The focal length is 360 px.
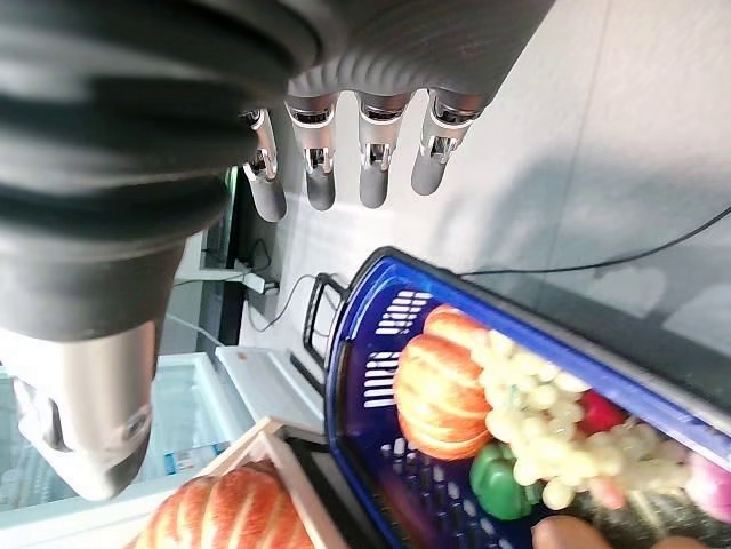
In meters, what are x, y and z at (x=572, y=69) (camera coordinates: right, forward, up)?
(0.428, 0.689, 0.415)

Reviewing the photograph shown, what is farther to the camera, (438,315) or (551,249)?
(551,249)

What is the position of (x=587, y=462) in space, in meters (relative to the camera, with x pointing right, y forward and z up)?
(0.220, 0.331, -0.157)

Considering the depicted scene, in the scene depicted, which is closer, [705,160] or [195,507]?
[195,507]

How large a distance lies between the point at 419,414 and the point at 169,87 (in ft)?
1.565

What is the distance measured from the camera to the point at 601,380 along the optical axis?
26.8 cm

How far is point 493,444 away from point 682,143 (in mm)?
530

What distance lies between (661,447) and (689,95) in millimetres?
526

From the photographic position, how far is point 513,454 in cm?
46.3

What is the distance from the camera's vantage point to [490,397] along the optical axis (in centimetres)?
40.0

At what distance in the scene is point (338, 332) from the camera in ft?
1.800

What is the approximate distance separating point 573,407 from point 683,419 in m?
0.138

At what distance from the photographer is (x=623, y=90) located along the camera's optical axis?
0.617m

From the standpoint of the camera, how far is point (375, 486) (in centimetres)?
48.5

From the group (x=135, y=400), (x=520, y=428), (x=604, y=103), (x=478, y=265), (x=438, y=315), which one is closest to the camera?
(x=135, y=400)

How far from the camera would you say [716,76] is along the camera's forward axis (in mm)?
517

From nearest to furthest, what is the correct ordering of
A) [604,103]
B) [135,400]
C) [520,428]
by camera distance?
[135,400], [520,428], [604,103]

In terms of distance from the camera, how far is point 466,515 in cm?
46.9

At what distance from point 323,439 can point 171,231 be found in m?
0.571

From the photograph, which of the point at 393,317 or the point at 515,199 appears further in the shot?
the point at 515,199

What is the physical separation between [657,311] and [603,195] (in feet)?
0.697

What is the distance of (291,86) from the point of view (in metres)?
0.098

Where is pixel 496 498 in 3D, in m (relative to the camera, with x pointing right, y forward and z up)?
(0.190, 0.462, -0.264)
